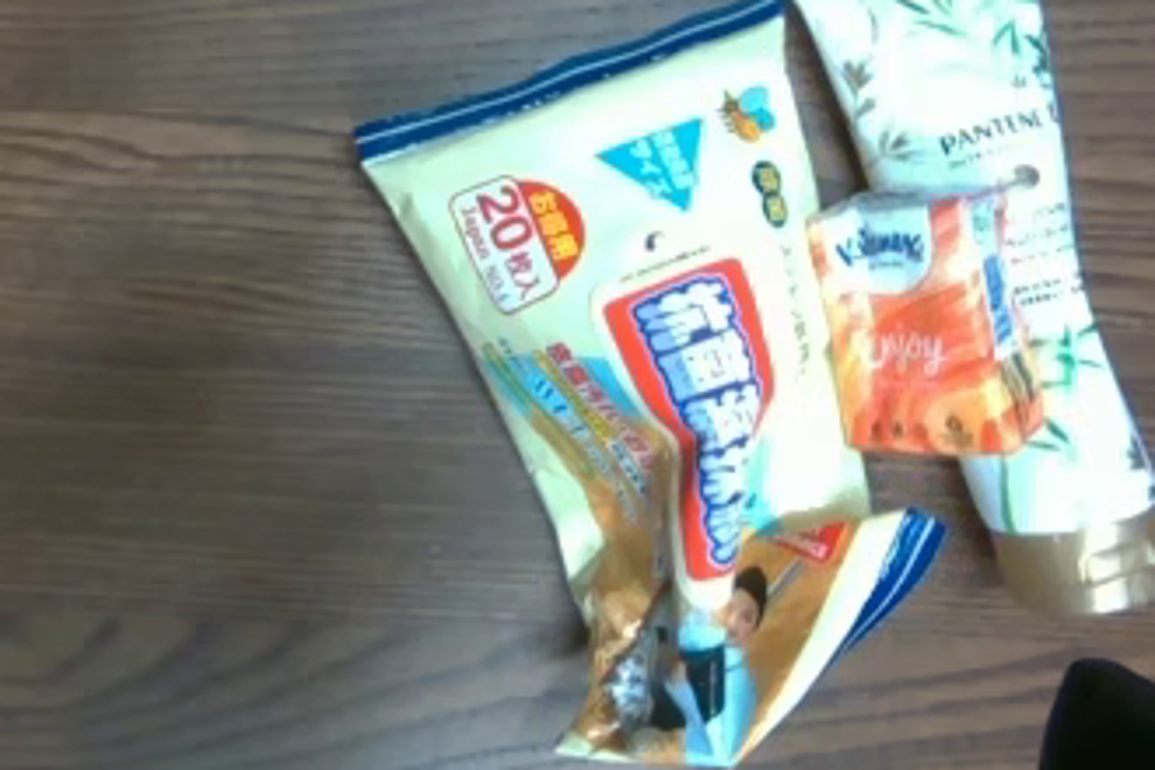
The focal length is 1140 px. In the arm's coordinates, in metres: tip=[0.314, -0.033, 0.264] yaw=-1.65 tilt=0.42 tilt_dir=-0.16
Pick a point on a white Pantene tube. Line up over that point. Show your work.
White Pantene tube: pixel (922, 5)
Going straight down, the gripper lands at: (388, 396)
Offset right in the picture ≈ 0.162 m
Offset up in the picture ≈ 0.122 m
Picture right, in the arm's axes = (cos(yaw), sin(yaw)) = (cos(-1.65), sin(-1.65)) = (-0.079, -0.997)
Picture up, in the arm's axes = (-sin(yaw), cos(yaw)) = (0.997, -0.079)
Move = offset right × picture right + offset up × picture up = 0.162 × (-0.079, -0.997) + 0.122 × (0.997, -0.079) = (0.109, -0.171) m
Goal = tip + move = (0.314, -0.033) + (0.109, -0.171) = (0.423, -0.204) m
Length of the move = √(0.109² + (-0.171)²) = 0.203 m
Already lined up (within 0.02 m)? 0.203 ≥ 0.02, so no
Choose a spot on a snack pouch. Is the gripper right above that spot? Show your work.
Snack pouch: pixel (603, 190)
Going straight down, the gripper lands at: (388, 396)
Offset right in the picture ≈ 0.061 m
Offset up in the picture ≈ 0.063 m
Picture right, in the arm's axes = (cos(yaw), sin(yaw)) = (cos(-1.65), sin(-1.65)) = (-0.079, -0.997)
Picture up, in the arm's axes = (-sin(yaw), cos(yaw)) = (0.997, -0.079)
Move = offset right × picture right + offset up × picture up = 0.061 × (-0.079, -0.997) + 0.063 × (0.997, -0.079) = (0.058, -0.066) m
Goal = tip + move = (0.314, -0.033) + (0.058, -0.066) = (0.372, -0.099) m
Length of the move = √(0.058² + (-0.066)²) = 0.088 m
Lined up (within 0.02 m)? 0.088 ≥ 0.02, so no
